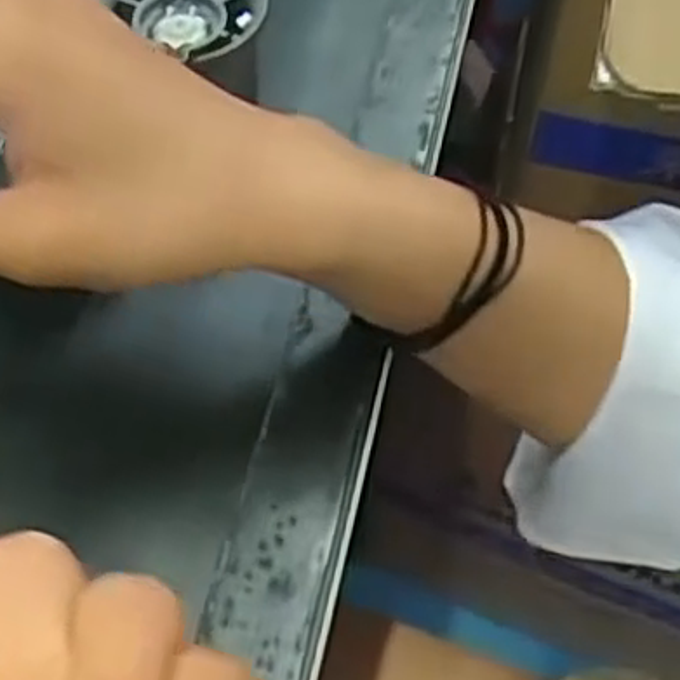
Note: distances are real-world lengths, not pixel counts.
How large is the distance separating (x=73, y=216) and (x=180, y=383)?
0.147 meters

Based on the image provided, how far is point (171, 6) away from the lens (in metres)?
0.343

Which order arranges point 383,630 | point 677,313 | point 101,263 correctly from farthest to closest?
1. point 383,630
2. point 677,313
3. point 101,263

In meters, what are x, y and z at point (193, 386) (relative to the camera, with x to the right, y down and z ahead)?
(-0.049, 0.016, 0.363)

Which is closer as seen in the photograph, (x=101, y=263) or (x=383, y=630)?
(x=101, y=263)

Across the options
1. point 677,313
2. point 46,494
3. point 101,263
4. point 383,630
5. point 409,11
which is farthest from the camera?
point 383,630

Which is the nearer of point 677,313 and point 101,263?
point 101,263

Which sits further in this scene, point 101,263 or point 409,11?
point 409,11

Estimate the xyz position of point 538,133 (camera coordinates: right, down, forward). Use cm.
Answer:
(9.5, -10.1, 53.7)

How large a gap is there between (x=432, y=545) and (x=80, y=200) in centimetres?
73.4

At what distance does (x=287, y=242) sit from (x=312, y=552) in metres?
0.088

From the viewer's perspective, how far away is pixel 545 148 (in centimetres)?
54.5

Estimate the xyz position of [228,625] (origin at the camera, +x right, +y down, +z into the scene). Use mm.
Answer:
(-29, 72, 280)

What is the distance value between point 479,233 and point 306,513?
8.7cm

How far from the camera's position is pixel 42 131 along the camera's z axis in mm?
220

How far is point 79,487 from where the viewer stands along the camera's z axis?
363mm

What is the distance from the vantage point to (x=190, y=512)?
1.218ft

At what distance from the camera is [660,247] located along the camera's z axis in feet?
1.066

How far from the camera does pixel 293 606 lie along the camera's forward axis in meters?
0.284

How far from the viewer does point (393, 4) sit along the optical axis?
411 mm

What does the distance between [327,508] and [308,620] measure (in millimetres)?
30

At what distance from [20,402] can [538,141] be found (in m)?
0.303

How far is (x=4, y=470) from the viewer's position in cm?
35.7
